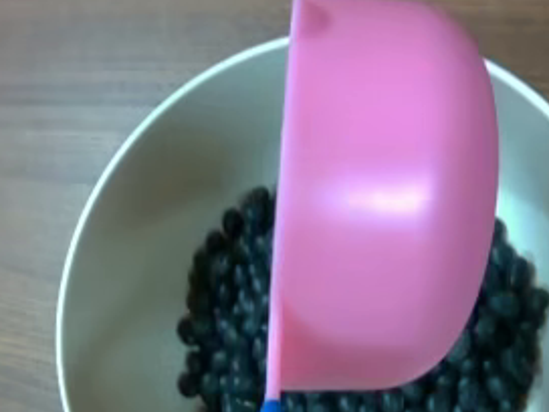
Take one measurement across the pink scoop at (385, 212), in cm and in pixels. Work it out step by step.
Physical size ≈ 6.6 cm
Edge pixels: (372, 390), (401, 1)
Size in the image = √((401 − 372)² + (390 − 1)²) = 390 px
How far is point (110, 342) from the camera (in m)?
0.228
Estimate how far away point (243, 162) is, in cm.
24.2
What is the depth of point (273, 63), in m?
0.203
